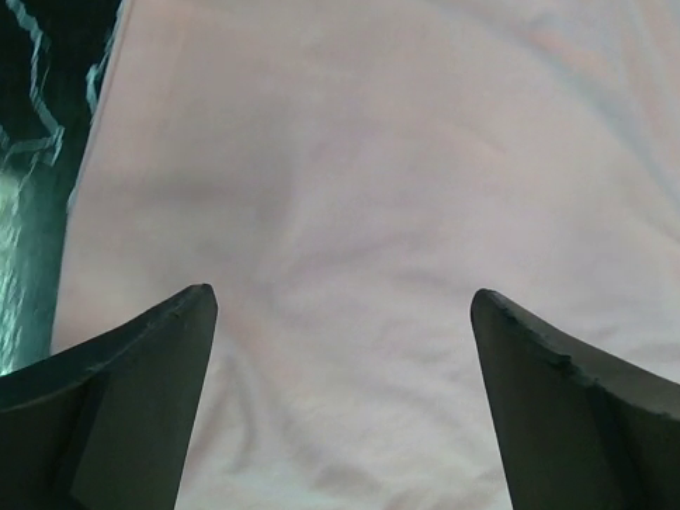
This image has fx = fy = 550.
Question: Give me the range from the camera to the smooth pink cloth at (391, 132). Answer in m.
Answer: about 0.272 m

Question: Depth to the spot at (566, 434), please. Answer in m.
Answer: about 0.090 m

Question: What depth does the camera see the spot at (221, 200) at (m)?
Answer: about 0.248 m

Question: Tell me how far into the scene the spot at (537, 4) sits, measured from the camera. Answer in m.
Answer: about 0.291 m

Question: Okay, the spot at (336, 40) versus the spot at (568, 139): which one's closer to the camera?
Answer: the spot at (336, 40)

Question: Distance between the spot at (336, 40) and the smooth pink cloth at (391, 132) please
Answer in m.
Answer: about 0.052 m

